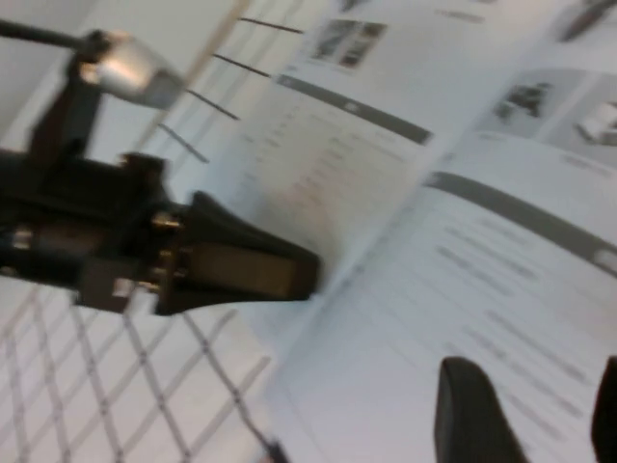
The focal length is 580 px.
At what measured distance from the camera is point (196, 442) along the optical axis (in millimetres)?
336

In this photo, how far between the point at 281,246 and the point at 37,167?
113 millimetres

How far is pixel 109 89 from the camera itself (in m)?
0.284

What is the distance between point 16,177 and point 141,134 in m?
0.358

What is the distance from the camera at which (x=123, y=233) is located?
9.72 inches

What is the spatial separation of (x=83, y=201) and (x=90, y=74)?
6.5cm

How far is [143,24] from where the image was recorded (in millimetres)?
778

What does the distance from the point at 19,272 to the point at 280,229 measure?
149 mm

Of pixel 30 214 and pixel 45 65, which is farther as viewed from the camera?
pixel 45 65

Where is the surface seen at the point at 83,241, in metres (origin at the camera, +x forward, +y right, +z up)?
(0.249, -0.095, 0.001)

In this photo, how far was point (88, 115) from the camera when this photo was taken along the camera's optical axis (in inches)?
11.18

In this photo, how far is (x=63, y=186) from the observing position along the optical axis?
257 millimetres

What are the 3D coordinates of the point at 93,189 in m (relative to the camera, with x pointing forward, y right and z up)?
(0.258, -0.094, 0.024)

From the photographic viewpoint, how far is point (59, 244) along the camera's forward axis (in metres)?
0.250

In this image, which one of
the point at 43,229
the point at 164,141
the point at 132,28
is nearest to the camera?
the point at 43,229

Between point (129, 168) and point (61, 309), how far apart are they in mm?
316

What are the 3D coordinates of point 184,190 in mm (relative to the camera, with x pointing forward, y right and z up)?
(476, -99, 44)

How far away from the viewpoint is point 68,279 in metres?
0.254

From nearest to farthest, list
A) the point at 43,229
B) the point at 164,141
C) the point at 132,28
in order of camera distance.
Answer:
the point at 43,229 → the point at 164,141 → the point at 132,28

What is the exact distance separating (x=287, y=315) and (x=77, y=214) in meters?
0.117

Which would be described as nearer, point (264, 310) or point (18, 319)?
point (264, 310)

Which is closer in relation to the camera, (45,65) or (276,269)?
(276,269)

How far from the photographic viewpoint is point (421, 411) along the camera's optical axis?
216 millimetres
